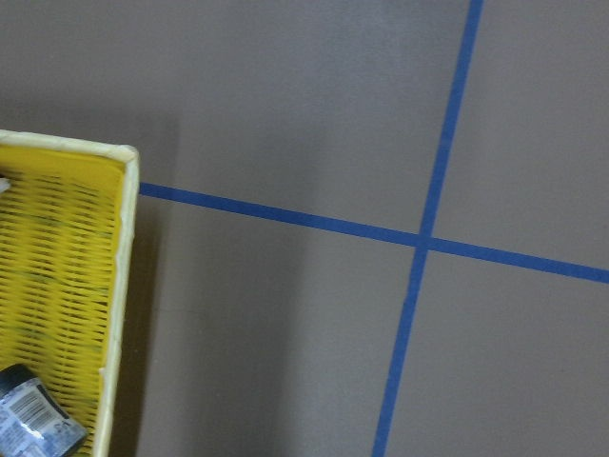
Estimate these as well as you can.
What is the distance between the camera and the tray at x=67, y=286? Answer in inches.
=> About 13.7 in
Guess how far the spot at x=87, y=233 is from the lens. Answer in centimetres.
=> About 34.9 cm
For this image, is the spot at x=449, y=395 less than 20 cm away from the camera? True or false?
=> False
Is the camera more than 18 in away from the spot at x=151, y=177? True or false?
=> False
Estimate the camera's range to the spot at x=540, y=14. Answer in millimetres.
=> About 354 mm
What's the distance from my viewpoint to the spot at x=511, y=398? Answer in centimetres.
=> About 35.4 cm
